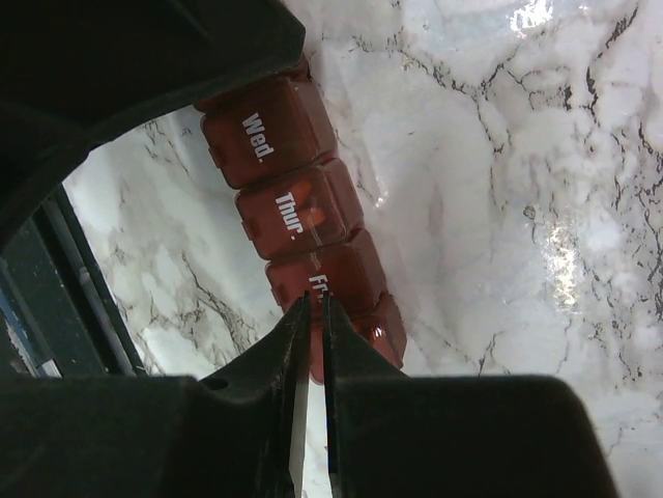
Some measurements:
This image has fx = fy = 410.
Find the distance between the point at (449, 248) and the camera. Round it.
15 centimeters

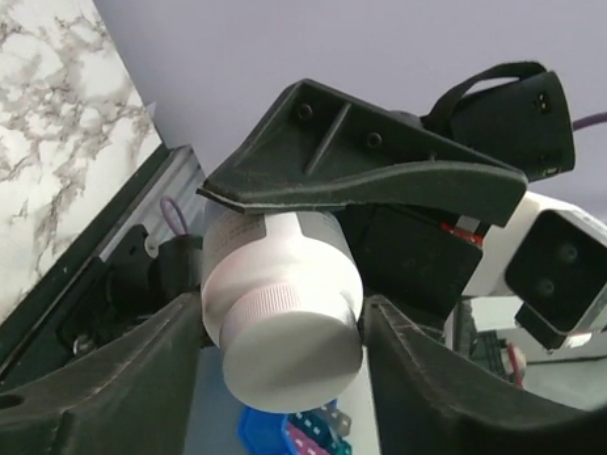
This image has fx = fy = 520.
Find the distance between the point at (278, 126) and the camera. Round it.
19 centimeters

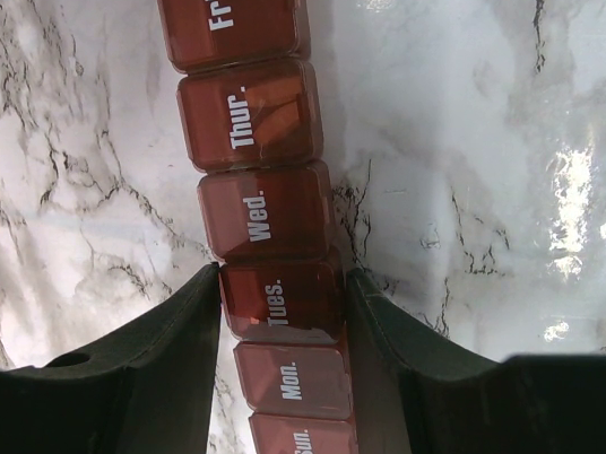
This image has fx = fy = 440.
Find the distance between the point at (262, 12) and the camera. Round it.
11 centimeters

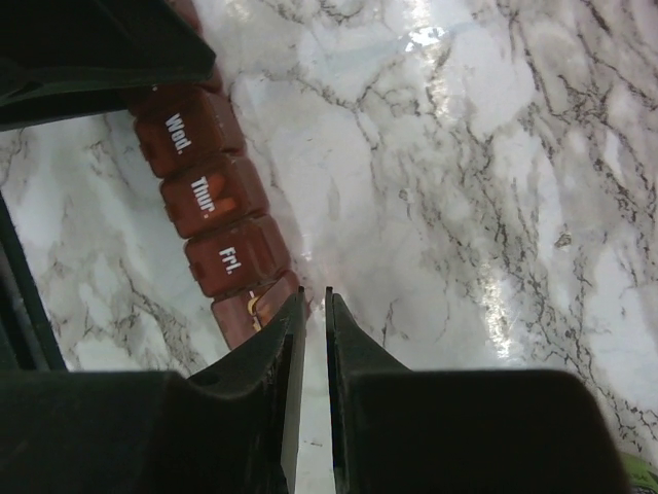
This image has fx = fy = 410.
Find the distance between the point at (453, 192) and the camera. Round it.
18 centimeters

